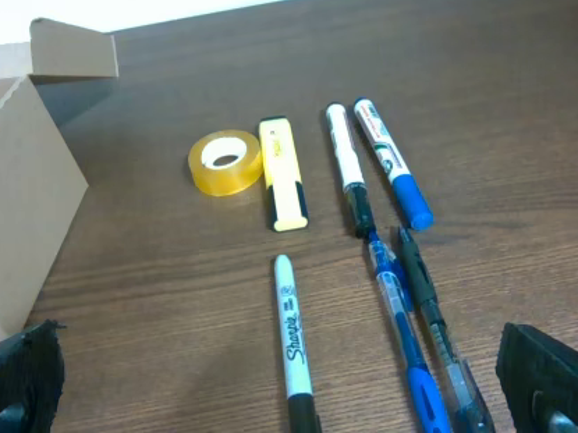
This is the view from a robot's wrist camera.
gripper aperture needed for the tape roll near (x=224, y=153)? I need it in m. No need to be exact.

roughly 0.05 metres

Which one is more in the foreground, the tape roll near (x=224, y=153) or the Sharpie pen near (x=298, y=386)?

the Sharpie pen

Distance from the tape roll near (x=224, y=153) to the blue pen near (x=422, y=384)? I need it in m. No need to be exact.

roughly 0.21 metres

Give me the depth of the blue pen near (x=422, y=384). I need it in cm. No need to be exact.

roughly 21 centimetres

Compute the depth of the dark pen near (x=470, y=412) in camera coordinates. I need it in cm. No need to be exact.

roughly 20 centimetres

